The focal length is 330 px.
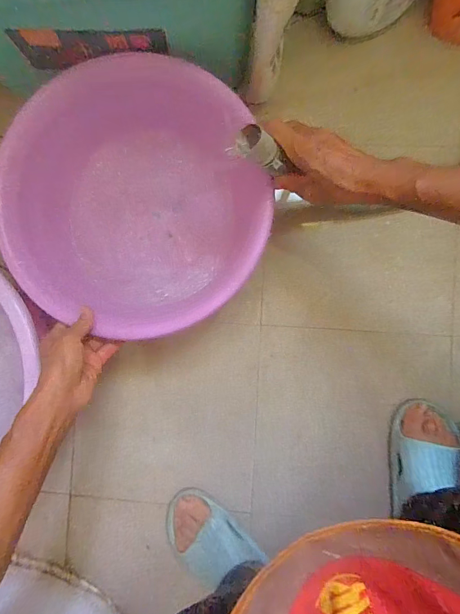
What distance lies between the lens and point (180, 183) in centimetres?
51.9

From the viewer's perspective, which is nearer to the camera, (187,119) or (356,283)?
(187,119)

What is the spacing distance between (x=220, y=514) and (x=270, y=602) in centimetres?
31.5

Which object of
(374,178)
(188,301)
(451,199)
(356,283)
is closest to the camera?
(451,199)

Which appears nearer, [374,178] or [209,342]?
[374,178]

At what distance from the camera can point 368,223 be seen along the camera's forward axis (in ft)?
1.740

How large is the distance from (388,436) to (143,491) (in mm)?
405

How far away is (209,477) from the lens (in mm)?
542

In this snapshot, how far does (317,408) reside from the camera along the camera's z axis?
54.7 cm

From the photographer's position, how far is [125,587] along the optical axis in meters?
0.555

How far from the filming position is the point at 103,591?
21.89 inches

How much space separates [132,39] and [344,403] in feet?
2.016

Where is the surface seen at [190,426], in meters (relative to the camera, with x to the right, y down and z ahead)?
(-0.066, 0.195, 0.543)

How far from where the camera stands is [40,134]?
439mm

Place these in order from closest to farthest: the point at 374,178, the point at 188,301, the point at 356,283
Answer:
1. the point at 374,178
2. the point at 188,301
3. the point at 356,283

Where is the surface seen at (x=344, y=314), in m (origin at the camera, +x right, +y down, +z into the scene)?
(0.186, 0.011, 0.541)

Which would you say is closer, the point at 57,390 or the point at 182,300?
the point at 57,390

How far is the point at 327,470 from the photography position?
0.541 metres

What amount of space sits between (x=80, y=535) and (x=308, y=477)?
0.392m

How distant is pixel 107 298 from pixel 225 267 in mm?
180

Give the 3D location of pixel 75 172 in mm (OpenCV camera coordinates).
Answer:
(-241, -210, 488)

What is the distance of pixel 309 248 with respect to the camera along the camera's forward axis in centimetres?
53.3

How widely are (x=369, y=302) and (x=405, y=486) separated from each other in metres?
0.271
